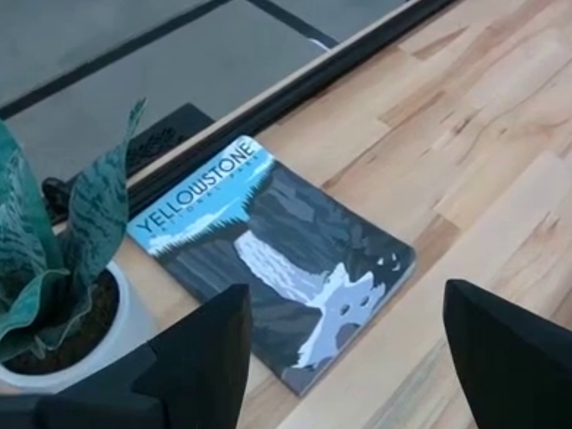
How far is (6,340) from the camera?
24.1cm

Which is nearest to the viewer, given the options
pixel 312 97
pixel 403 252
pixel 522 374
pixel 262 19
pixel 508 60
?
pixel 522 374

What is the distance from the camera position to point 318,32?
2113 millimetres

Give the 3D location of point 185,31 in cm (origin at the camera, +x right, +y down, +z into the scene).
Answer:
(-44.8, -81.5, 213.4)

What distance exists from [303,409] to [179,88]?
174.4cm

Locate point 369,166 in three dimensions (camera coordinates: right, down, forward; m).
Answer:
(0.085, -0.049, 0.478)

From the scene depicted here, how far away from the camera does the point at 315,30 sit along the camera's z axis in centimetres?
212.1

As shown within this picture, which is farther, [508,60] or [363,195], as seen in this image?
[508,60]

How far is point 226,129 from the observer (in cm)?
49.9

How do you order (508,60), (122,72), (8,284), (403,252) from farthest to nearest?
(122,72)
(508,60)
(403,252)
(8,284)

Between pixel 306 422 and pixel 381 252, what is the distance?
0.497 ft

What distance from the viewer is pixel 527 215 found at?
0.440 metres

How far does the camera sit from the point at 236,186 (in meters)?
0.457

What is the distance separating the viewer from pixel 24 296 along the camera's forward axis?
194mm

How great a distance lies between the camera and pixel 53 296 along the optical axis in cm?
25.4

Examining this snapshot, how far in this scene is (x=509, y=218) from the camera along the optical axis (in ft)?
1.437

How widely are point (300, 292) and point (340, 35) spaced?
75.45 inches

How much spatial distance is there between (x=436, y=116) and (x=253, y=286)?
11.11 inches

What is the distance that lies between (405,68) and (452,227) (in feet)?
0.754

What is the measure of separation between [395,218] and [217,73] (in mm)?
1662

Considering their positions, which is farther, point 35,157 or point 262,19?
point 262,19

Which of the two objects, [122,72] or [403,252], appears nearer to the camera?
[403,252]

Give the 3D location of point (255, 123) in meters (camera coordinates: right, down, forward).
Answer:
(-0.032, -0.096, 0.503)
